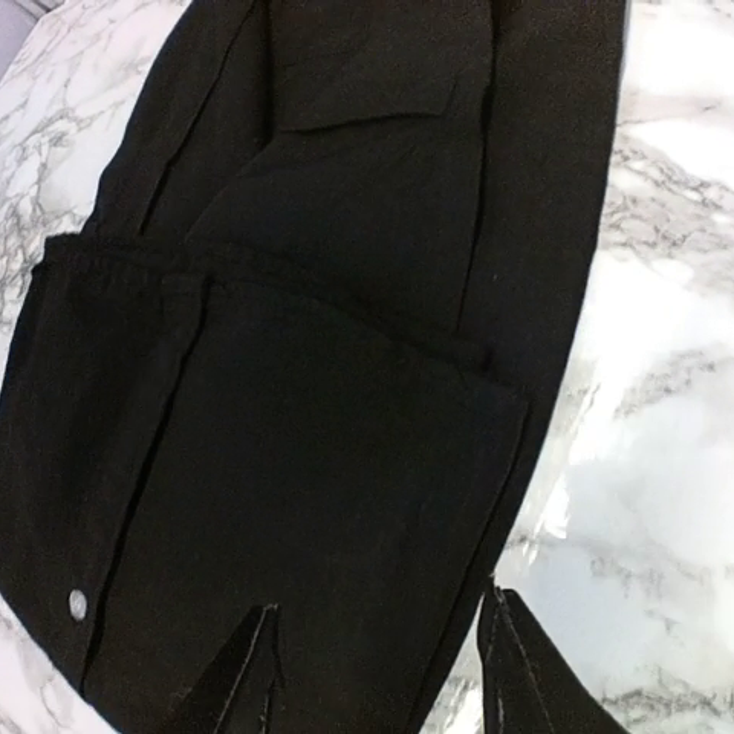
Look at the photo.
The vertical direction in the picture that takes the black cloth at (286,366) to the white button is down.
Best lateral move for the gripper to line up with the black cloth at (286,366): left.
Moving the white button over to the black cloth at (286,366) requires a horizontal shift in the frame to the right.
